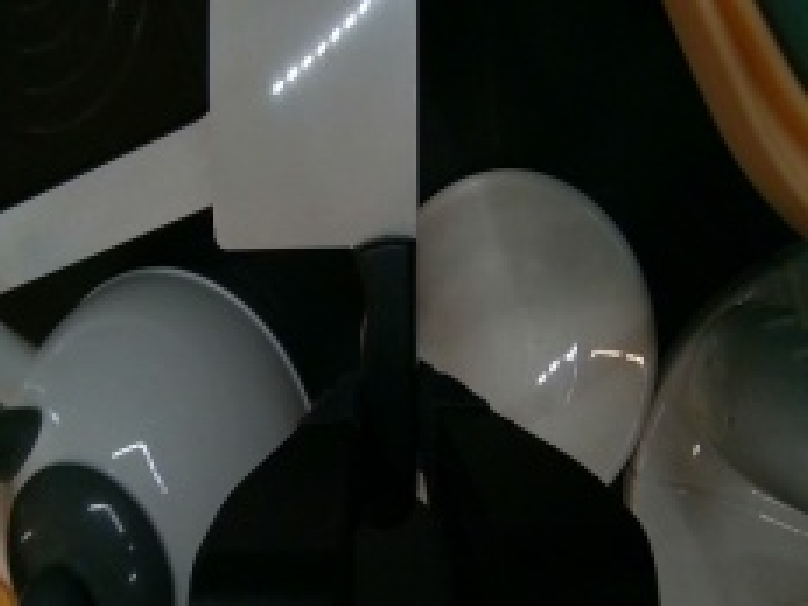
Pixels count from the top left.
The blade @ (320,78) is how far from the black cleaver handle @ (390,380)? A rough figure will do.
0.05 m.
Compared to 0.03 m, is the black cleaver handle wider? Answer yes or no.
No.
